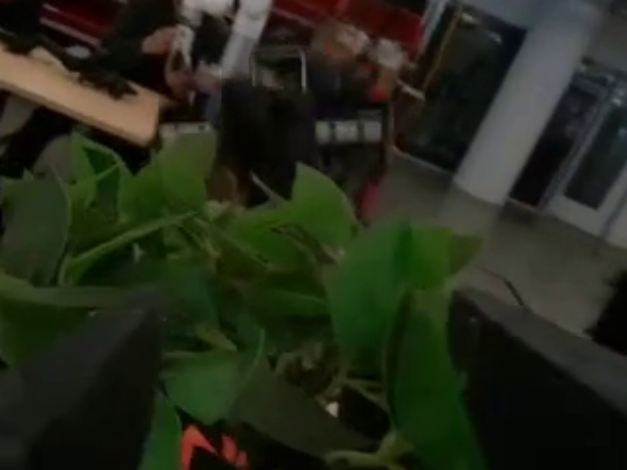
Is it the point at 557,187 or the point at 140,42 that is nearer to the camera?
the point at 140,42

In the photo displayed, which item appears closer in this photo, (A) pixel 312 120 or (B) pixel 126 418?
(B) pixel 126 418

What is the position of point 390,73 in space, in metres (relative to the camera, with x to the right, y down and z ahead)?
(0.358, -0.765, 3.009)

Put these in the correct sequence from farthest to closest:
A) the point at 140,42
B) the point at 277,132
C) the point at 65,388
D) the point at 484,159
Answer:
the point at 484,159
the point at 140,42
the point at 277,132
the point at 65,388

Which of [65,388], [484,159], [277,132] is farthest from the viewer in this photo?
[484,159]

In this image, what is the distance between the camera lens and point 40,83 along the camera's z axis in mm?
2122

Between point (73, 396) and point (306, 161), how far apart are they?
0.401 meters

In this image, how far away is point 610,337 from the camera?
67.7 centimetres

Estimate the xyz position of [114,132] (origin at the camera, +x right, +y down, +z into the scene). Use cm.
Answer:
(-65.8, -34.0, 203.3)

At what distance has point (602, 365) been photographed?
80mm

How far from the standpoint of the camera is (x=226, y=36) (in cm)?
228.5

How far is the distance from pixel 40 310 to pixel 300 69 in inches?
15.71

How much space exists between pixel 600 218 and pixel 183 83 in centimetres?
493.2

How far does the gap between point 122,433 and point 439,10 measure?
195.38 inches

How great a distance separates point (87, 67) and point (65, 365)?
2.614 meters

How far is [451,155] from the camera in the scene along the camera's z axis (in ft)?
19.645

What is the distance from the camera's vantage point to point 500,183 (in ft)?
19.685

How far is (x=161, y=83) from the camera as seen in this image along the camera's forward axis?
2590 millimetres

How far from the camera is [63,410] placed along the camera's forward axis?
0.063 meters

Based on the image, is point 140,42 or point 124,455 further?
point 140,42

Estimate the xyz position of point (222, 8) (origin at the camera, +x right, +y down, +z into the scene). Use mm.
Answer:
(-333, -821, 2247)

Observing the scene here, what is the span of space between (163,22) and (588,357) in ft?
8.749

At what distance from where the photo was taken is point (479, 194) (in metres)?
6.102
